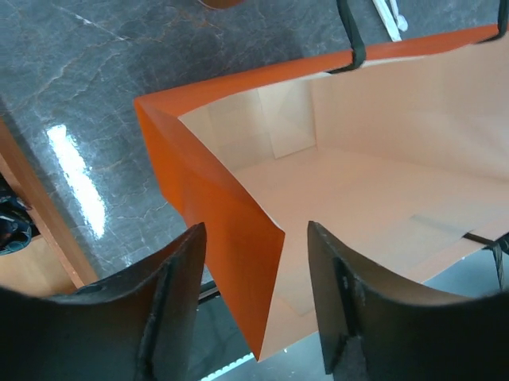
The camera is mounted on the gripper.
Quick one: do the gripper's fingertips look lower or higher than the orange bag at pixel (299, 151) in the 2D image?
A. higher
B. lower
B
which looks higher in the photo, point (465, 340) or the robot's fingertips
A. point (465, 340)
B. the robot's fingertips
B
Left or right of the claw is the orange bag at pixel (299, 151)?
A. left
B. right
B
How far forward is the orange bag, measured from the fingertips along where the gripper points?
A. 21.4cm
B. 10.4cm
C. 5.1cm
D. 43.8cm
A
